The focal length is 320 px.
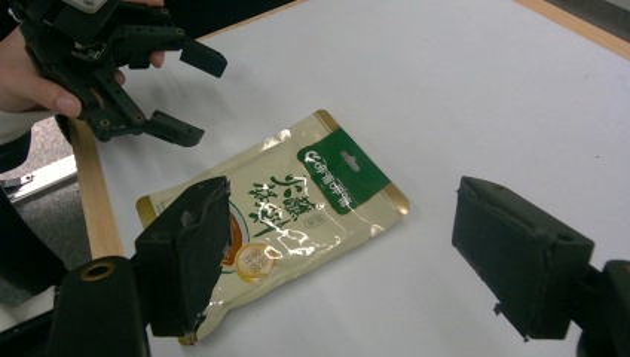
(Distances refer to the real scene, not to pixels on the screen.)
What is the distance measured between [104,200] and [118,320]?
0.905 ft

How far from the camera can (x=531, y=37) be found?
0.352 m

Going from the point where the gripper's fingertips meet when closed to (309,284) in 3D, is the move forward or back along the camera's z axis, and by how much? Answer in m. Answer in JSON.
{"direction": "forward", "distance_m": 0.117}

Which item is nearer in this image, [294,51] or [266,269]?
[266,269]

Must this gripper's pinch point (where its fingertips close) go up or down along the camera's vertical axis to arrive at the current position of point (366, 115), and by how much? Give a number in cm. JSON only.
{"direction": "up", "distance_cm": 6.6}

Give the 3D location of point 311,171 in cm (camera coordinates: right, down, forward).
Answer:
(-0.3, -0.5, 27.1)

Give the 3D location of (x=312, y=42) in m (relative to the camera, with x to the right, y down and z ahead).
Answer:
(-0.002, -0.157, 0.374)

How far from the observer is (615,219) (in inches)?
9.43

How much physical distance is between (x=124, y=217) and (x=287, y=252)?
0.476 ft

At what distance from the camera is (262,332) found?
0.705 feet

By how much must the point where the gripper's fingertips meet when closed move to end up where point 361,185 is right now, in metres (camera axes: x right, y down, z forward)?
(0.029, -0.001, 0.144)

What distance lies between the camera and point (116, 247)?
0.256 m

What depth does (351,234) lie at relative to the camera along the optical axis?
9.35 inches

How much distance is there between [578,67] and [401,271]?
0.287 meters

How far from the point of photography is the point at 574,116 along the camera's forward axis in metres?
0.291

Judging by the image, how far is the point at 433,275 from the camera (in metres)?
0.227

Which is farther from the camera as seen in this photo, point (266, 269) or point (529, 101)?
point (529, 101)

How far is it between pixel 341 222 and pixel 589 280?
0.183 m

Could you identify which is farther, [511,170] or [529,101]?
[529,101]

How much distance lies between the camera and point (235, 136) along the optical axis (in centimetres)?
30.6

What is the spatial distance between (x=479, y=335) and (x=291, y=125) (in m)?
0.222

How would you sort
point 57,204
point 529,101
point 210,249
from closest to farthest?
point 210,249 → point 529,101 → point 57,204

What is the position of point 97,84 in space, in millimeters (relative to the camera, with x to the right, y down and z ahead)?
(-158, -68, 233)

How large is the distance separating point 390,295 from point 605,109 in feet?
0.879

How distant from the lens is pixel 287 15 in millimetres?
405

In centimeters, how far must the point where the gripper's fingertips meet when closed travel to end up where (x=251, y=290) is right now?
13.6

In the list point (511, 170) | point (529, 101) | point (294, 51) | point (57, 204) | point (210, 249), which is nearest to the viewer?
point (210, 249)
